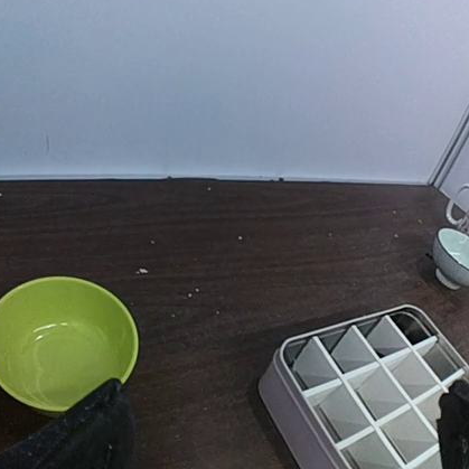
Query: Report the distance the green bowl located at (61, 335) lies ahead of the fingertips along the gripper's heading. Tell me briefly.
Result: Approx. 128 millimeters.
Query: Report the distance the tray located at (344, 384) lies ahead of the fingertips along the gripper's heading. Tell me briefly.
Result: Approx. 127 millimeters.
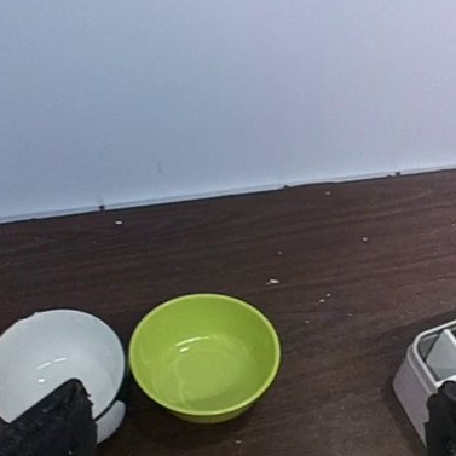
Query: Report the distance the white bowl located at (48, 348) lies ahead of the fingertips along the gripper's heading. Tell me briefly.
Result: Approx. 149 millimeters.
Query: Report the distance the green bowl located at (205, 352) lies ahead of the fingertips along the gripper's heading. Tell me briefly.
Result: Approx. 183 millimeters.
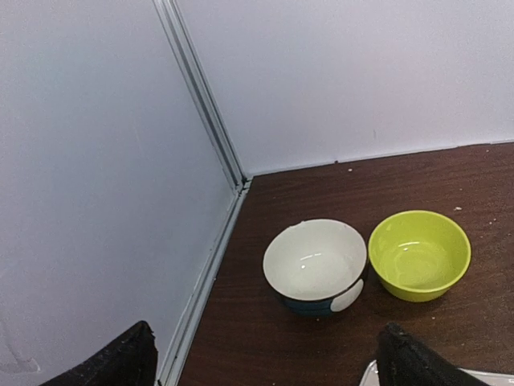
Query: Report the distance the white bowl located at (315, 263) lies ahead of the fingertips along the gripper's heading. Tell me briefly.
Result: Approx. 195 millimeters.
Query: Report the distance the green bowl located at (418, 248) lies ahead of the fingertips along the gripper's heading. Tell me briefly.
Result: Approx. 176 millimeters.
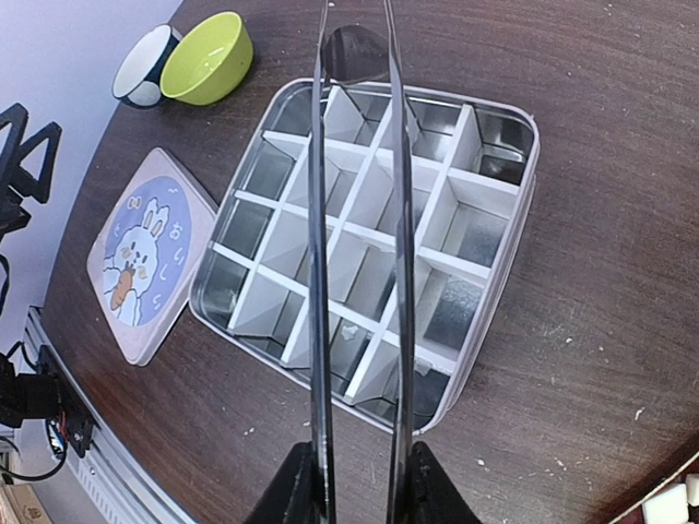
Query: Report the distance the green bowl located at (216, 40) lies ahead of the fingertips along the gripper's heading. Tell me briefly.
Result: Approx. 360 millimeters.
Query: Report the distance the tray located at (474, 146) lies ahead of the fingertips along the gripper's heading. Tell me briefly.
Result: Approx. 161 millimeters.
